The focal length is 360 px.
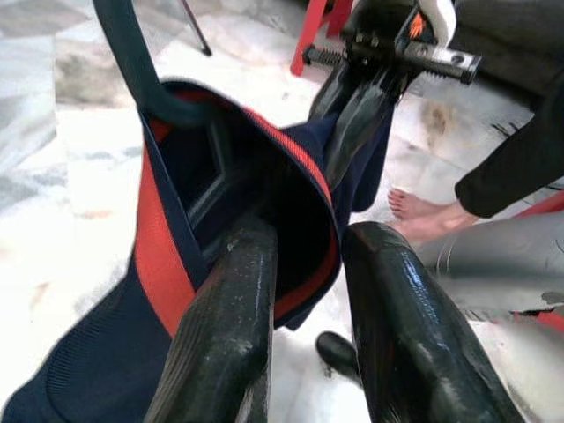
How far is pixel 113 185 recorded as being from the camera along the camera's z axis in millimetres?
931

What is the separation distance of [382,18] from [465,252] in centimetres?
23.5

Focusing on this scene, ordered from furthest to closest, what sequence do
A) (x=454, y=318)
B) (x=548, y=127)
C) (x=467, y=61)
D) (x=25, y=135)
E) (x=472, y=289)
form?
(x=25, y=135) → (x=548, y=127) → (x=472, y=289) → (x=467, y=61) → (x=454, y=318)

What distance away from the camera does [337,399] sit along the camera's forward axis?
28.73 inches

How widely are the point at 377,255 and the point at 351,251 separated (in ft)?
0.059

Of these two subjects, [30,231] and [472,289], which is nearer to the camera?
[472,289]

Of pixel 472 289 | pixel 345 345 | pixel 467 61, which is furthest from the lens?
pixel 345 345

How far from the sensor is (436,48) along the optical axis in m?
0.185

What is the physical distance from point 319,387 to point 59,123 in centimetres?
98.4

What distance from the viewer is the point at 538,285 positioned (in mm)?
278

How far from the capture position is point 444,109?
121.4 centimetres

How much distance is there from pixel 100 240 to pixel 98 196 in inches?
4.93

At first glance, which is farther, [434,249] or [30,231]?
[30,231]

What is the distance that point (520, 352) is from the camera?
87.5 cm

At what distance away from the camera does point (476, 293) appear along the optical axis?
329 mm

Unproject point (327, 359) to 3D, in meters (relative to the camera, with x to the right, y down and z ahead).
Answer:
(0.087, 0.319, 0.754)

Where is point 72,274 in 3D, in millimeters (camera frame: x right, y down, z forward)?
(-487, 150, 804)

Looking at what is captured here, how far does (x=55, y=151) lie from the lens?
3.161 ft

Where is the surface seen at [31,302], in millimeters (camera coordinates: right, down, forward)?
(-553, 204, 764)

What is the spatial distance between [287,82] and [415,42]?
42.62 inches

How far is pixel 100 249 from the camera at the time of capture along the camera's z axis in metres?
0.840

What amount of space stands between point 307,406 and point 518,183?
61.1 cm

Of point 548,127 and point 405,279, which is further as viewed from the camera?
point 548,127
